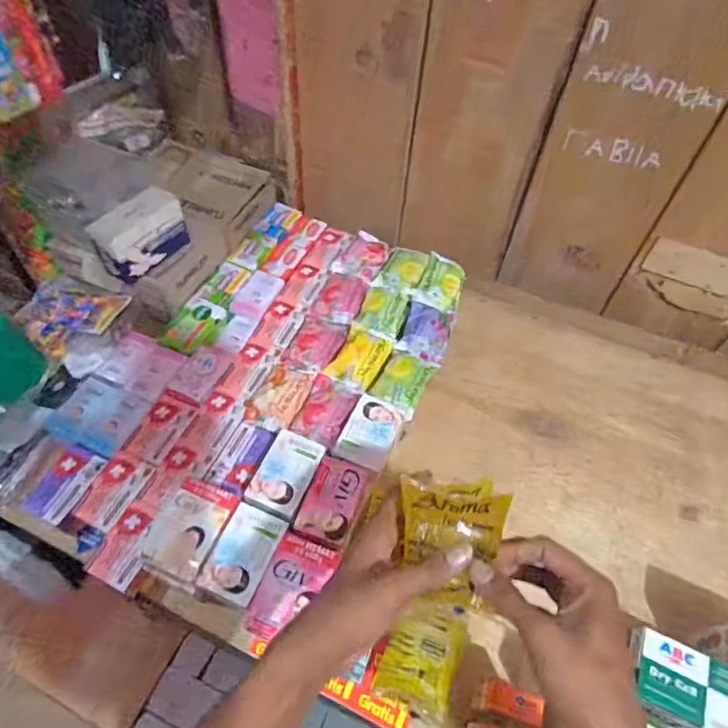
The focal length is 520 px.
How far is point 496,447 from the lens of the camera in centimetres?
70.2

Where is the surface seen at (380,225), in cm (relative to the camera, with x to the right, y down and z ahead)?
(3.0, -25.7, 96.2)

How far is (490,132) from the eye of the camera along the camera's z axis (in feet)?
2.50

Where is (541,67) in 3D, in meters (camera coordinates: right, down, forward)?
(0.228, -0.381, 0.670)

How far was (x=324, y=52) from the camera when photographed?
0.76 meters

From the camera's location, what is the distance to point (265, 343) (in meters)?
0.74

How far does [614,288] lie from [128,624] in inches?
53.49

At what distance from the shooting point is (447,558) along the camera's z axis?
34.8 centimetres

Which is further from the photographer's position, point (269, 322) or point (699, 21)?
point (269, 322)

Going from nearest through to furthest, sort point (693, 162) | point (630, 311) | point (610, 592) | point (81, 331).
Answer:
point (610, 592)
point (693, 162)
point (81, 331)
point (630, 311)

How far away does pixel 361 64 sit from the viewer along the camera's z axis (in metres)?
0.75

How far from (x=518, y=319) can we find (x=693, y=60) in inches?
15.34

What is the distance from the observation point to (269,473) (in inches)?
23.58

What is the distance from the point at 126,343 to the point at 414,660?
1.771 feet

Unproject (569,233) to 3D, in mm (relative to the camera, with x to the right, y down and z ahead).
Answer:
(319, -203, 808)

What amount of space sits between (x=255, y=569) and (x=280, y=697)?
222 millimetres

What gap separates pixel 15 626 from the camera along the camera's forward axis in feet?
4.03

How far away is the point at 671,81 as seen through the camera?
2.016ft

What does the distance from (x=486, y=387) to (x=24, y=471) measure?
2.018 feet

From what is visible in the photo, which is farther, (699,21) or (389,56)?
(389,56)

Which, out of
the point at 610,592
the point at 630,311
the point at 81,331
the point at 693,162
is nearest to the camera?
the point at 610,592

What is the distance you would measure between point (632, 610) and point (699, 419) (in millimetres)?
301
